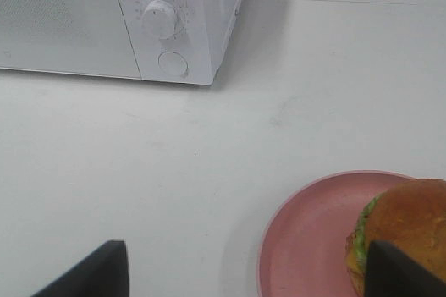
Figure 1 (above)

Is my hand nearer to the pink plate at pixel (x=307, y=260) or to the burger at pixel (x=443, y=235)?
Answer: The burger.
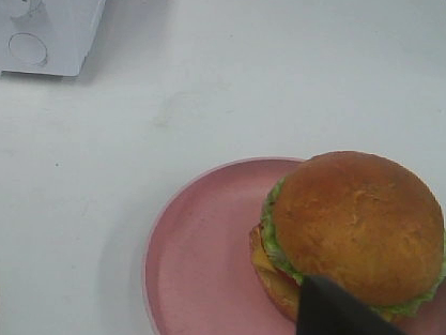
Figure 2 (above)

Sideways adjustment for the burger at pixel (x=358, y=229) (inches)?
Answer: 4.9 inches right.
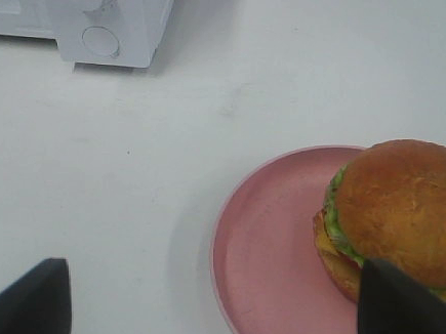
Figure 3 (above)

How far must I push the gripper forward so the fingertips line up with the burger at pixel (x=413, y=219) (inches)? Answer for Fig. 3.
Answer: 6.7 inches.
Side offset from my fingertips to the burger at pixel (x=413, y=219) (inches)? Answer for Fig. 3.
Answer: 4.8 inches right.
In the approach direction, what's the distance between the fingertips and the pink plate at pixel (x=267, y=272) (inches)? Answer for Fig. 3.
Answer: 8.9 inches.
